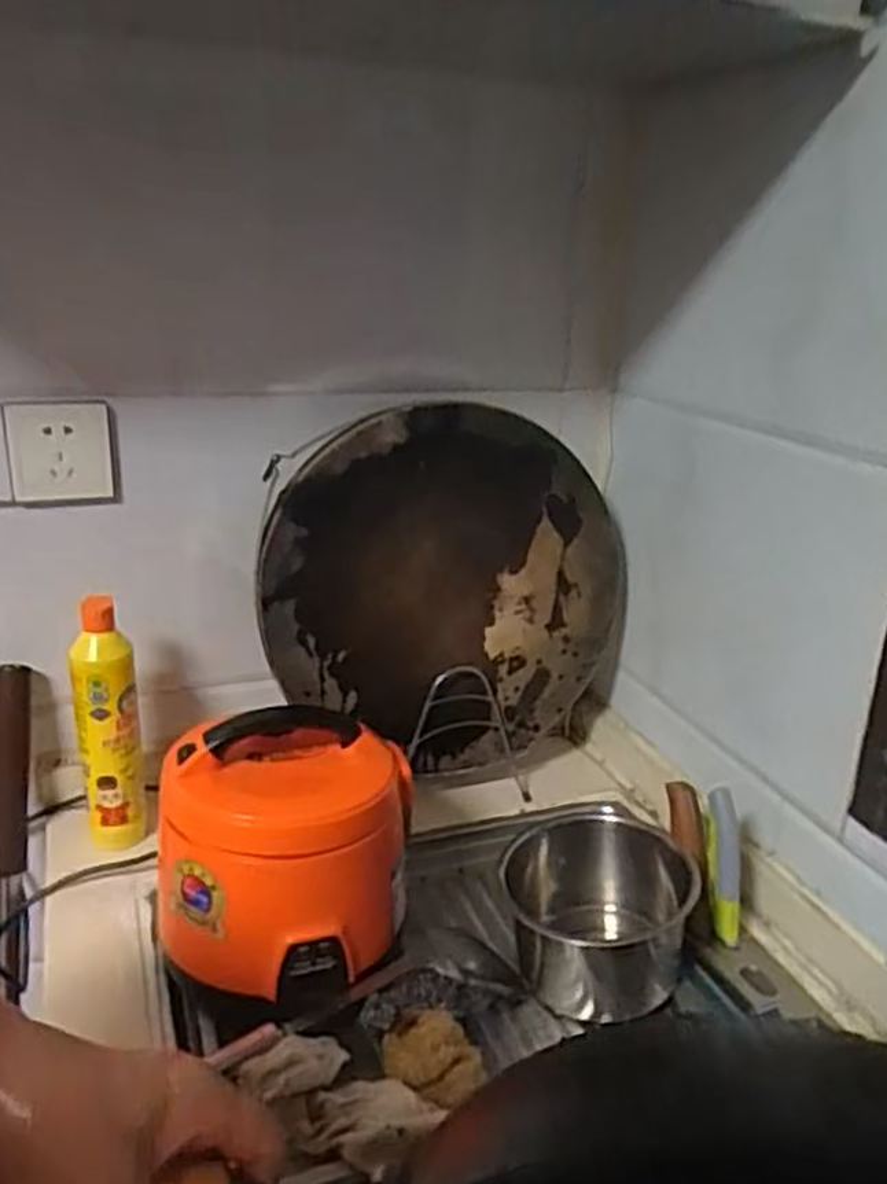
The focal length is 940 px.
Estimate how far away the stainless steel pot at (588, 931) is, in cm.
76.1
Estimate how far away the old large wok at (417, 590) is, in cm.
95.2
